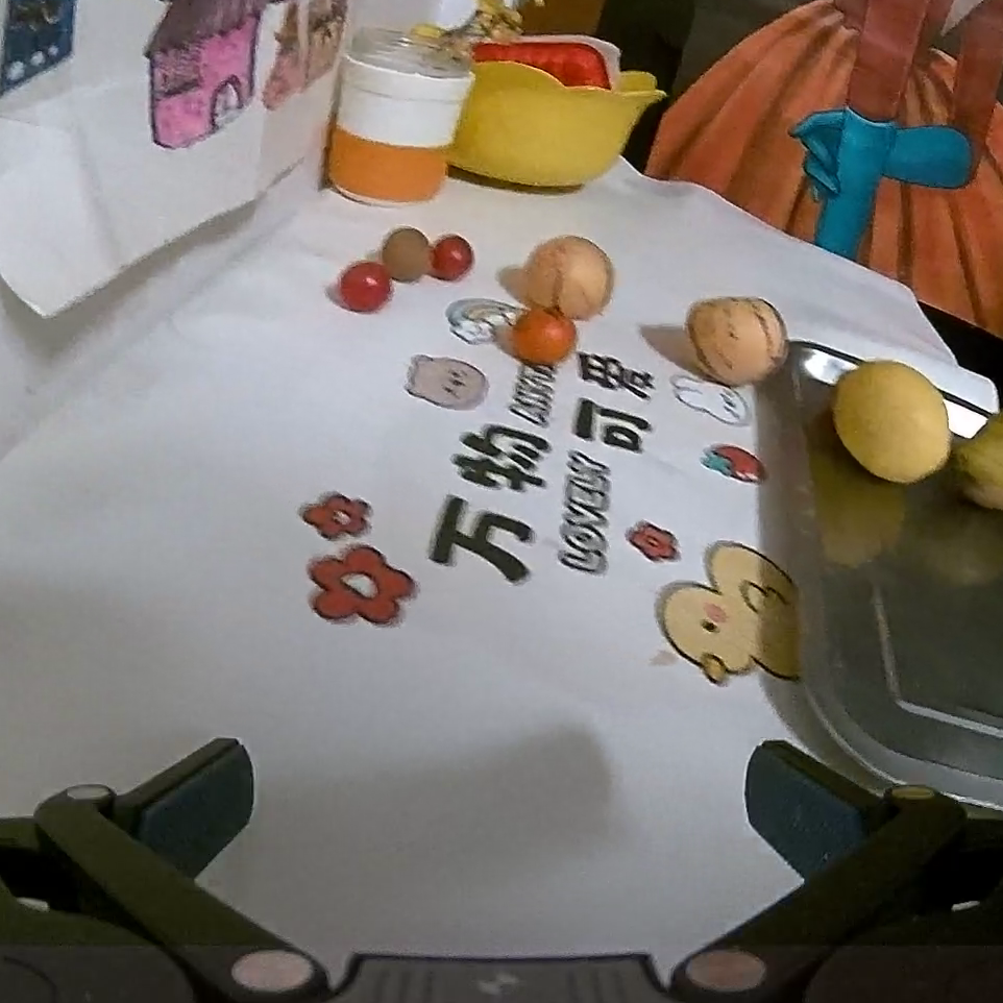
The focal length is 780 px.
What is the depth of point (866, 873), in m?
0.070
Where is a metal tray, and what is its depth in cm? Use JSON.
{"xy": [975, 653], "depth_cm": 26.6}
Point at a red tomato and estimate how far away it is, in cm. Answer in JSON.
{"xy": [367, 286], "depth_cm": 33.5}
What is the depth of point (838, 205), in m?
0.859
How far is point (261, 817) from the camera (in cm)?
16.3
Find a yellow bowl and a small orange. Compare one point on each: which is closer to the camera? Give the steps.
Yellow bowl: at (523, 130), depth ~ 48.1 cm
Small orange: at (541, 337), depth ~ 33.1 cm
Compare the depths: 33.1 < 48.1
Answer: small orange
